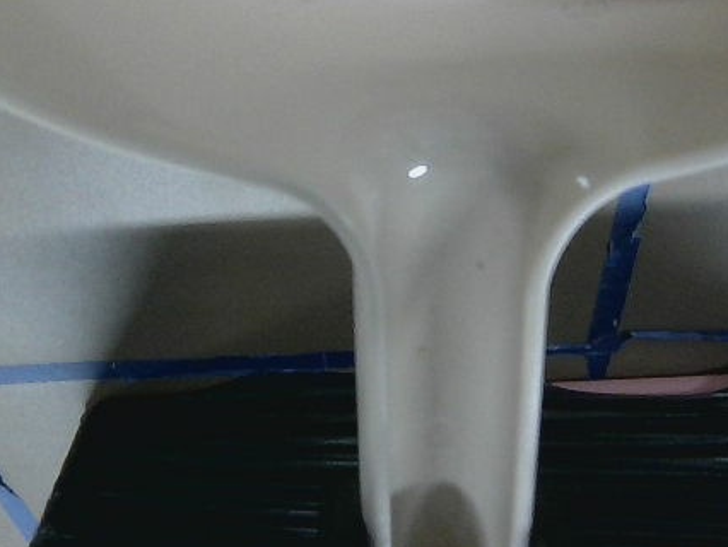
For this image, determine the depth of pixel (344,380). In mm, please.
277
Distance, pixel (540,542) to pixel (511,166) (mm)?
65
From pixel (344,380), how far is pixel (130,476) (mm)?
76
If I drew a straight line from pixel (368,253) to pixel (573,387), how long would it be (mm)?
161
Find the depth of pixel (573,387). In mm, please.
281
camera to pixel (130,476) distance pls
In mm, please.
260
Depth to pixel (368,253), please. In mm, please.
145
